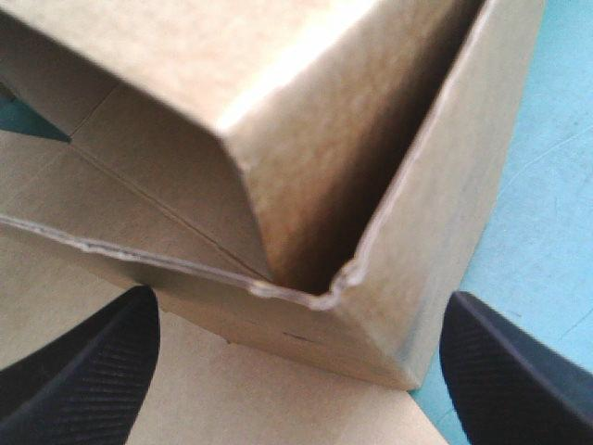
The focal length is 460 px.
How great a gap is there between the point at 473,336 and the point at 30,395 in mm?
86

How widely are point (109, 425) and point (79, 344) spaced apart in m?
0.020

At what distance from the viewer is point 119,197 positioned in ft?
0.987

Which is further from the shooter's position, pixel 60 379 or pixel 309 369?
pixel 309 369

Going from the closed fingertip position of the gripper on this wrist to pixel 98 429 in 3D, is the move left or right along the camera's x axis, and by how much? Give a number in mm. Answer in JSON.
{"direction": "left", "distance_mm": 40}

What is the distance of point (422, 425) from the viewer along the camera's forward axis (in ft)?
0.688

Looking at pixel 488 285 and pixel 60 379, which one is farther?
pixel 488 285

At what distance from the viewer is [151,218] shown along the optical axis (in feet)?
0.946

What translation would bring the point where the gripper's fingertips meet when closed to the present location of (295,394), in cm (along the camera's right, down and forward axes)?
(-0.1, 6.4, 10.6)

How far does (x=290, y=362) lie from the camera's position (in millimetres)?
235

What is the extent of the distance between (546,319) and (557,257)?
0.034m

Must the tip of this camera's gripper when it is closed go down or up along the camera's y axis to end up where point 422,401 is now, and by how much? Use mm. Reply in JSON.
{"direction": "down", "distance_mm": 62}

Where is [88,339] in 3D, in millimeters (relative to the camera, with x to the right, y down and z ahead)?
(-40, 27, 89)

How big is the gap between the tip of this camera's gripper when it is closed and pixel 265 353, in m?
0.127

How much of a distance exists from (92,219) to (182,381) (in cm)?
12.3

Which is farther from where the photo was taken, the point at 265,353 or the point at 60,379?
the point at 265,353

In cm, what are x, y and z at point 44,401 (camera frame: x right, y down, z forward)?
(-3.8, 3.0, 7.0)

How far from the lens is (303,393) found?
0.227 metres

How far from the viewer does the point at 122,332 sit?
98mm

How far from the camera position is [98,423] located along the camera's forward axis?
90mm

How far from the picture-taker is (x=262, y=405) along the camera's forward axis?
22.9cm

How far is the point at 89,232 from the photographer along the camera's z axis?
0.963 feet

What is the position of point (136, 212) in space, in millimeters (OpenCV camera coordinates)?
(-101, 8, 293)

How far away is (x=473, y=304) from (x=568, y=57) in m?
0.251

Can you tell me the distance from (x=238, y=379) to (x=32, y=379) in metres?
0.173
